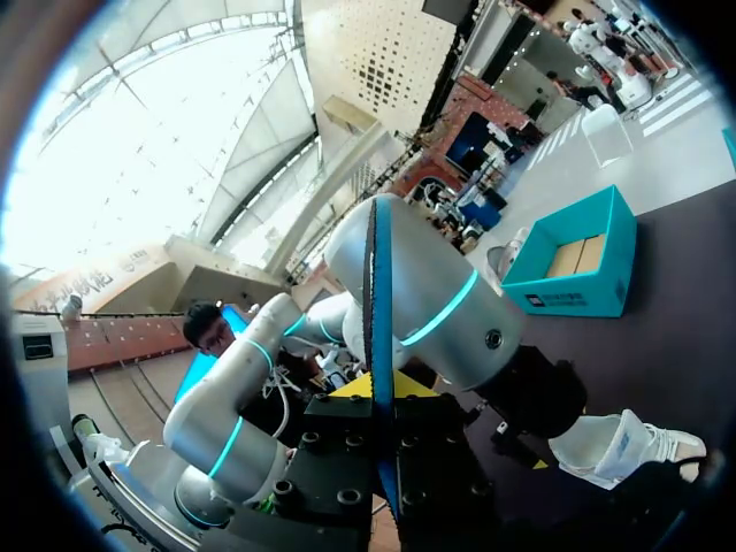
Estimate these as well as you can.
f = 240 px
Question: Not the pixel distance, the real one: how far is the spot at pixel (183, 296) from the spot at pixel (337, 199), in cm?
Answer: 583.4 cm

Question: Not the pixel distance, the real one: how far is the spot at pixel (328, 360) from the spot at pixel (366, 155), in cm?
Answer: 667.5 cm

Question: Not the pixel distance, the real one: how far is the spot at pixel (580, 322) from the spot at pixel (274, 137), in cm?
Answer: 798.9 cm

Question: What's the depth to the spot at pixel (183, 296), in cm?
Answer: 444.1 cm

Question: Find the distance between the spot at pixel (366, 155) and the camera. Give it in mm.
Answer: 7105 mm

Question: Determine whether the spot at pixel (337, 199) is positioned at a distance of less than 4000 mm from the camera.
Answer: no

